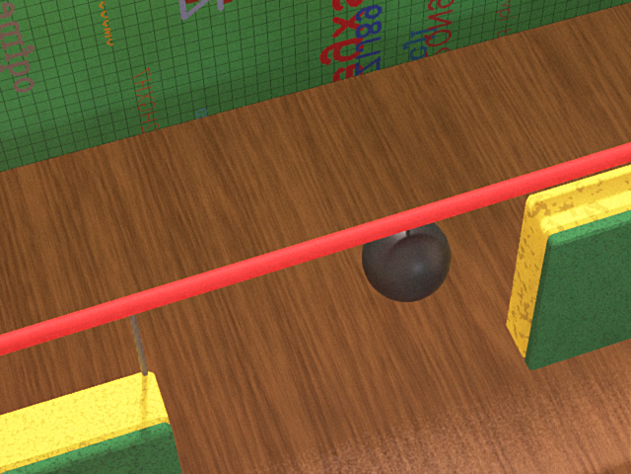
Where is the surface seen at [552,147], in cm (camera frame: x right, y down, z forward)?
(13.4, -5.0, 80.0)

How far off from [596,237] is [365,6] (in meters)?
0.354

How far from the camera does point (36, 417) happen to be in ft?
1.794

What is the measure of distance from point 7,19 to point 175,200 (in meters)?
0.135

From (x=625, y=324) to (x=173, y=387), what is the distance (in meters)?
0.231

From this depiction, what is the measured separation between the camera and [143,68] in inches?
33.17

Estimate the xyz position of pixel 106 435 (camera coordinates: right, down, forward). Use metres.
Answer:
(-0.080, 0.076, 0.542)

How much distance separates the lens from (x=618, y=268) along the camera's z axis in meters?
0.574

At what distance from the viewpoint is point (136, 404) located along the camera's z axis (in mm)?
549

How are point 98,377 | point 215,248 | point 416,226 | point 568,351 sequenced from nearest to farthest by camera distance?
point 416,226 → point 568,351 → point 98,377 → point 215,248

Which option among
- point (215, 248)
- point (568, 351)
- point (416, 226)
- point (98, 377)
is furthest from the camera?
point (215, 248)

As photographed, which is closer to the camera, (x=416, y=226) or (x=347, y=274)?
(x=416, y=226)

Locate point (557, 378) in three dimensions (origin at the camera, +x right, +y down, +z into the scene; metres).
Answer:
(0.122, 0.071, 0.712)

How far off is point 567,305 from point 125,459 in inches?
7.49

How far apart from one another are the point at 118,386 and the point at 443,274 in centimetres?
13.4

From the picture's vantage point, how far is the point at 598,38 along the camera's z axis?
849 millimetres

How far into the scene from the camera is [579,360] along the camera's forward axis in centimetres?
71.8

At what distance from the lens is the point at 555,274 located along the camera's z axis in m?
0.560

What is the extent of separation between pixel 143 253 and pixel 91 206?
4.4cm

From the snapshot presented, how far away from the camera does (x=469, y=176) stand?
789 millimetres

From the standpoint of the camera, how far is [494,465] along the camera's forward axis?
68.4 cm

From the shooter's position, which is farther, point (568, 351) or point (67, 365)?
point (67, 365)
